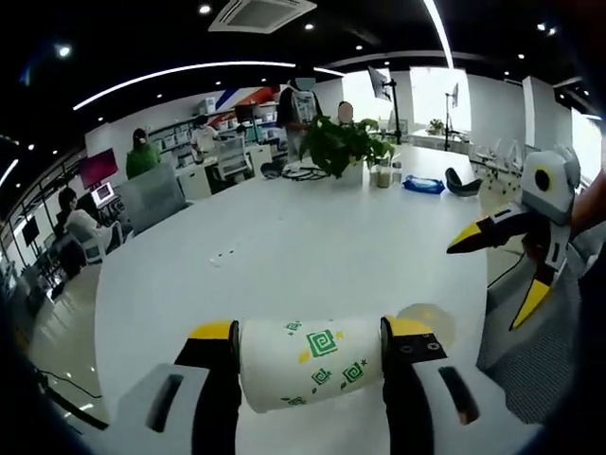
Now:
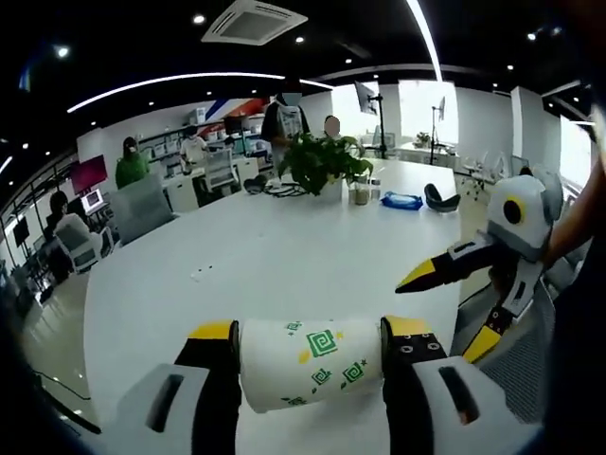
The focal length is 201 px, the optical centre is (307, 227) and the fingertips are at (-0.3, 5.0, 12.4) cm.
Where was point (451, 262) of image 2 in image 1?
[493, 225]
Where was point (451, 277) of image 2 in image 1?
[493, 241]
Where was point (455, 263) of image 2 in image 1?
[497, 226]
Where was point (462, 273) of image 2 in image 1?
[502, 238]
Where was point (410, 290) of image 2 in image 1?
[457, 251]
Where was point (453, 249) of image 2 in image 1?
[493, 215]
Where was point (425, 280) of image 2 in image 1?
[471, 241]
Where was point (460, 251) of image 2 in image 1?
[500, 216]
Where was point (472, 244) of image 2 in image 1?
[509, 211]
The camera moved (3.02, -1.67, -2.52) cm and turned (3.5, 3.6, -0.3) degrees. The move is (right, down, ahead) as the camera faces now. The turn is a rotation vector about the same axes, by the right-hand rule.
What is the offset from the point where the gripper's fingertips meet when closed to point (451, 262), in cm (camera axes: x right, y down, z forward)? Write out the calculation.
Match in image 1: (493, 225)
Lens distortion: too large to triangulate
Depth ≈ 16.8 cm
Right of the camera ≈ 15.0 cm
Down from the camera ≈ 3.7 cm
From the fingertips = (right, down, depth) − fingertips = (15.0, 3.7, 16.8) − (-0.3, 5.0, 12.4) = (15.3, -1.3, 4.4) cm
Between the fingers? no
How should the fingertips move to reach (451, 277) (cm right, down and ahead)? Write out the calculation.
Match in image 1: (493, 241)
Lens distortion: too large to triangulate
Depth ≈ 16.5 cm
Right of the camera ≈ 14.9 cm
Down from the camera ≈ 5.2 cm
From the fingertips = (right, down, depth) − fingertips = (14.9, 5.2, 16.5) − (-0.3, 5.0, 12.4) = (15.2, 0.2, 4.1) cm
Between the fingers? no
